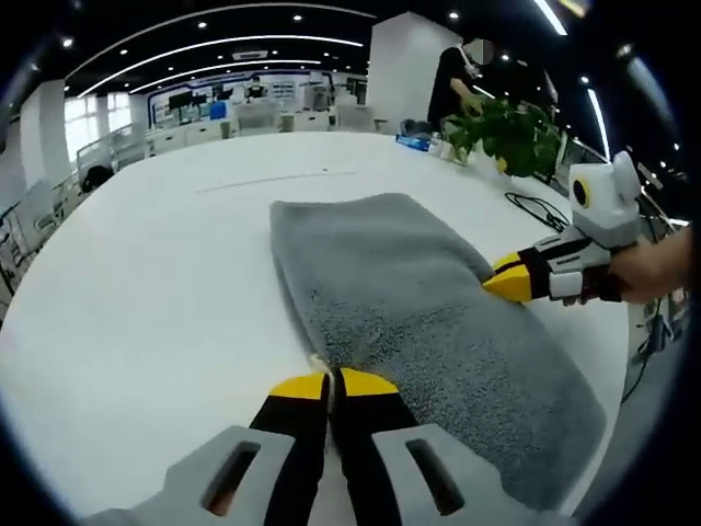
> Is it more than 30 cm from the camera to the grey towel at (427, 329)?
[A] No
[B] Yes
A
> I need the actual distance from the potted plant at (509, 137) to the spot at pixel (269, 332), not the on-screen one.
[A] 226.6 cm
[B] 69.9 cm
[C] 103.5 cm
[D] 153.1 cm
B
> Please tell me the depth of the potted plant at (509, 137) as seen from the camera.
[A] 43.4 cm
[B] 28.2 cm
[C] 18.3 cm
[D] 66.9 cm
A
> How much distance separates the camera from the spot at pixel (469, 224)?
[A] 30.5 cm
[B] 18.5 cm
A
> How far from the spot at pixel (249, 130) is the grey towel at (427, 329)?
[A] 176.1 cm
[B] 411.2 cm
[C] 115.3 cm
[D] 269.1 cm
D
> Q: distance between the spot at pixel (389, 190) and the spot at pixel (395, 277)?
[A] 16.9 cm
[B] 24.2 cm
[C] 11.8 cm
B
